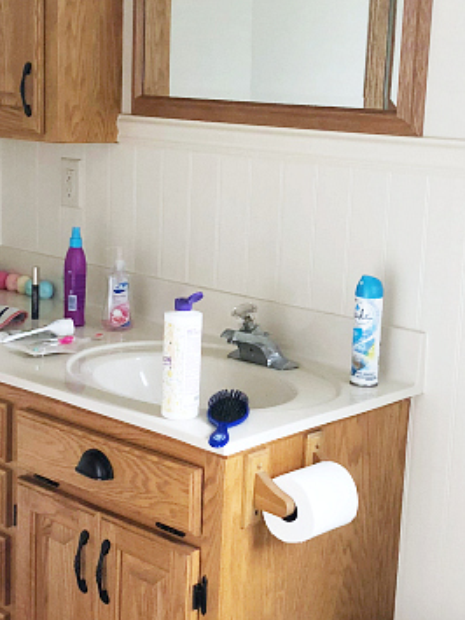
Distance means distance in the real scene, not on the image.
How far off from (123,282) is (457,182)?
80 cm

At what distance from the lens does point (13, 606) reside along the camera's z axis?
2210 mm

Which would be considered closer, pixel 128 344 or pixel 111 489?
pixel 111 489

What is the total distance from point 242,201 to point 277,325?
0.88 ft

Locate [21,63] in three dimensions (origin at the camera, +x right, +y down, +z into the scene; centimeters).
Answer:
(-46, -54, 246)

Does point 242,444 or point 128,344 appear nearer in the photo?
point 242,444

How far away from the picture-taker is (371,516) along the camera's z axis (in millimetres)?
2088

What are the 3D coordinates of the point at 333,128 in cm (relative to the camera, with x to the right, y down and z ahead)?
(19, -34, 216)

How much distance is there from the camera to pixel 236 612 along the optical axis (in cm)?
184

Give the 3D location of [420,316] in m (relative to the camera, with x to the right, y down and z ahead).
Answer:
(0.34, 0.01, 2.10)

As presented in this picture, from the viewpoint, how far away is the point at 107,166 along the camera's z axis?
2.62 metres

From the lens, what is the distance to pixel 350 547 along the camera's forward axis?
206 cm

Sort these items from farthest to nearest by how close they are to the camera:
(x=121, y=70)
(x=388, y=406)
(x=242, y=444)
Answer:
(x=121, y=70)
(x=388, y=406)
(x=242, y=444)

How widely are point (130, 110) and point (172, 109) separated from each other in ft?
0.46

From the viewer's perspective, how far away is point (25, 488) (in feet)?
6.94

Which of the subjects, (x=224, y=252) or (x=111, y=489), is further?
(x=224, y=252)

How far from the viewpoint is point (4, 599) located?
221cm

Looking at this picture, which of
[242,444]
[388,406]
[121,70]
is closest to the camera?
[242,444]

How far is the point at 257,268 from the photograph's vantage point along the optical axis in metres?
2.35

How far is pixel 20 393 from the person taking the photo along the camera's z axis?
6.92 feet

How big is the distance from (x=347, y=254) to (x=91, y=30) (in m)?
0.77

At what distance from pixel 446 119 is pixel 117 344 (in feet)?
2.61

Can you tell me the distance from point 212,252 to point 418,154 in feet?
1.82
